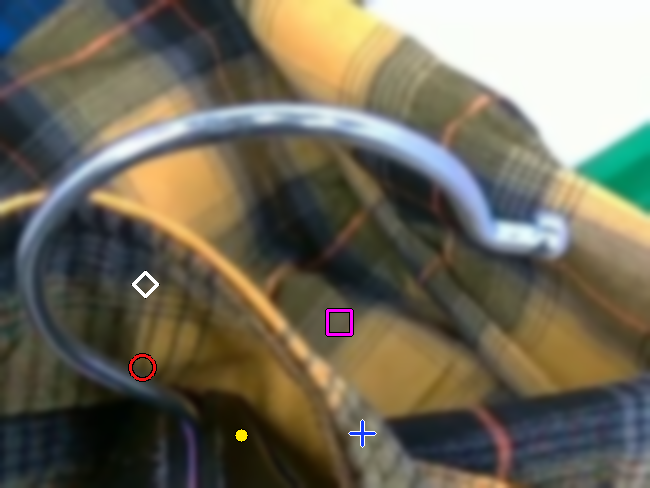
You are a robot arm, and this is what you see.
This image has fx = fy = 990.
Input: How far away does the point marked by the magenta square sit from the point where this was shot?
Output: 39.6 centimetres
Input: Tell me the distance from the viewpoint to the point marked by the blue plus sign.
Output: 11.4 centimetres
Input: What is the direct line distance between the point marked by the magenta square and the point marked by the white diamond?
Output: 27.8 centimetres
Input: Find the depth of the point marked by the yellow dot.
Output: 12.1 centimetres
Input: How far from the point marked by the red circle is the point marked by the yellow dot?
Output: 1.8 centimetres
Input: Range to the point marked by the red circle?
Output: 13.0 centimetres
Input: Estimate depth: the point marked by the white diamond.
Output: 12.1 centimetres
